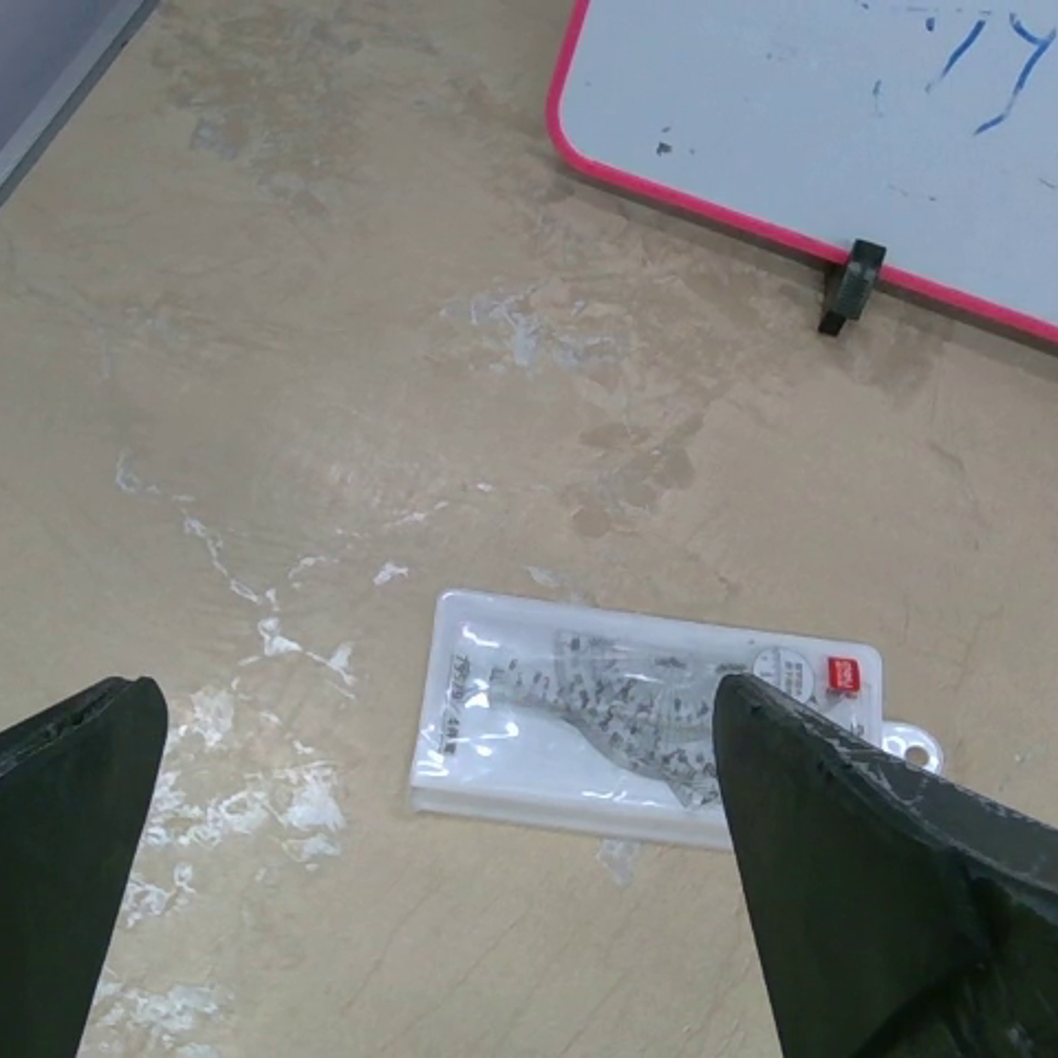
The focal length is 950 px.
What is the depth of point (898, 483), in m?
0.40
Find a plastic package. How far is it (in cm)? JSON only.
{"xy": [569, 688], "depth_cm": 35.4}
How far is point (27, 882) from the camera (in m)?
0.10
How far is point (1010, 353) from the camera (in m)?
0.42
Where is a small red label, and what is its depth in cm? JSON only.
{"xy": [843, 671], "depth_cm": 36.2}
